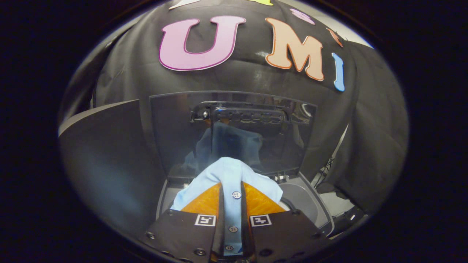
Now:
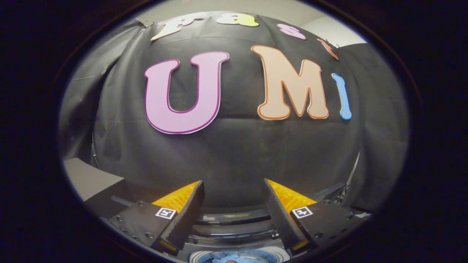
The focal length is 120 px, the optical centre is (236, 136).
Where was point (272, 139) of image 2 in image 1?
[273, 84]
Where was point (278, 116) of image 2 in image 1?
[281, 66]
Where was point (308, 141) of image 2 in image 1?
[303, 94]
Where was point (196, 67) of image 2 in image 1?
[215, 24]
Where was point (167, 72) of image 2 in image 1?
[186, 27]
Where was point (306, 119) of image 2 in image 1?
[304, 76]
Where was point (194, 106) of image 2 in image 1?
[210, 49]
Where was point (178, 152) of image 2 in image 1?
[187, 87]
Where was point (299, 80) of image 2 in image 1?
[302, 47]
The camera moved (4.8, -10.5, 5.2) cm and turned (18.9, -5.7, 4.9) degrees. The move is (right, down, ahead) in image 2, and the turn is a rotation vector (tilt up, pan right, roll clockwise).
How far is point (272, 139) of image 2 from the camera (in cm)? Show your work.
In image 1: (273, 84)
Lens distortion: too large to triangulate
Depth ≈ 35.6 cm
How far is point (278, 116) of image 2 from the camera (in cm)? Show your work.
In image 1: (281, 66)
Lens distortion: too large to triangulate
Depth ≈ 33.4 cm
